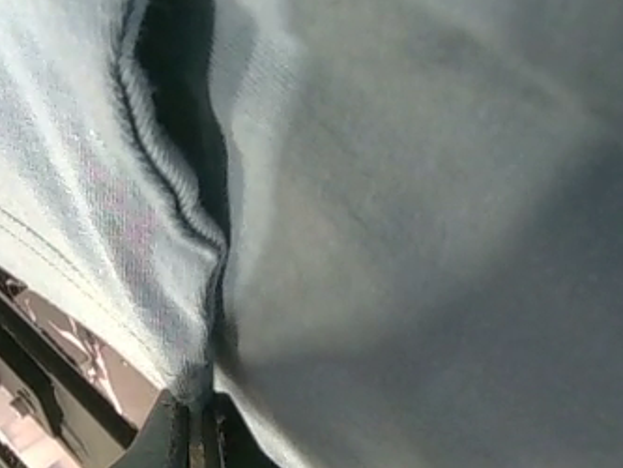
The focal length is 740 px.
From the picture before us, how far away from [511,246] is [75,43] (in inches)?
2.47

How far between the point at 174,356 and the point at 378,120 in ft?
0.234

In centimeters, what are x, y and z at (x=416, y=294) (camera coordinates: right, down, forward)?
(1.3, 0.8, 9.2)

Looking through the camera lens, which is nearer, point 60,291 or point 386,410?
point 386,410

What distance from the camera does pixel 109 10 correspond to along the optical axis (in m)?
0.090

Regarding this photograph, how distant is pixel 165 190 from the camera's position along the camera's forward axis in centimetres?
10.8

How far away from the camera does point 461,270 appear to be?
3.35 inches

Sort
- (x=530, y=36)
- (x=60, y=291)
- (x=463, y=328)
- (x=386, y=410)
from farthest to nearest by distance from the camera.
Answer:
(x=60, y=291), (x=386, y=410), (x=463, y=328), (x=530, y=36)

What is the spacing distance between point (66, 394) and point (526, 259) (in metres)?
0.266

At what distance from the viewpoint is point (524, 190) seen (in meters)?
0.073

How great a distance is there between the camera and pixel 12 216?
16.4 cm

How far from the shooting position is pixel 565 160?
68mm

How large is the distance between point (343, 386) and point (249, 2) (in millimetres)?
61

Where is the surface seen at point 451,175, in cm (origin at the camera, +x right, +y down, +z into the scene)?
(1.4, -0.6, 7.8)

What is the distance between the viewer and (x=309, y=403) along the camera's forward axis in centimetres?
12.6

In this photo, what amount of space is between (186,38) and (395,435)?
0.219 ft

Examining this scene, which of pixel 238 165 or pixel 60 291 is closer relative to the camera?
pixel 238 165

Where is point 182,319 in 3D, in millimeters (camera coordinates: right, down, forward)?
(-23, 15, 128)

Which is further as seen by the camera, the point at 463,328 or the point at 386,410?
the point at 386,410

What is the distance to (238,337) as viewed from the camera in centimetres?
12.9

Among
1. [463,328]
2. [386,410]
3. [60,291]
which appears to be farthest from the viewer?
[60,291]

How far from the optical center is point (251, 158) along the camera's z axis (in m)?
0.099
